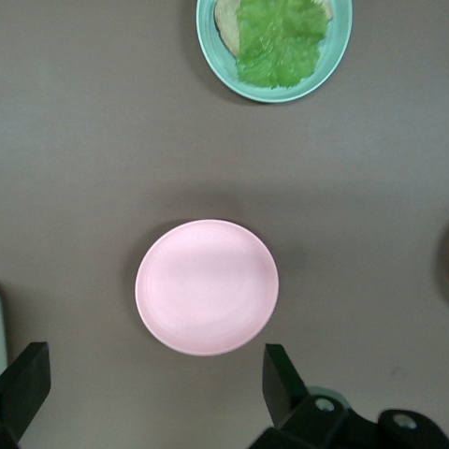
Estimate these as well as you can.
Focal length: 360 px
If I wanted my jaws lined up with the light blue plate near x=220, y=60, how far would I slide sideways?
(A) 6.3 cm to the left
(B) 6.3 cm to the right

(B)

In the gripper frame, how far must I translate up or down so I'm aligned with the light blue plate near x=220, y=60?
(A) 25.1 cm down
(B) 25.1 cm up

(B)

In this image, how far are the gripper's fingertips from the pink plate near x=208, y=276?
(A) 70.0 cm
(B) 35.3 cm
(C) 17.8 cm
(D) 9.0 cm

(B)

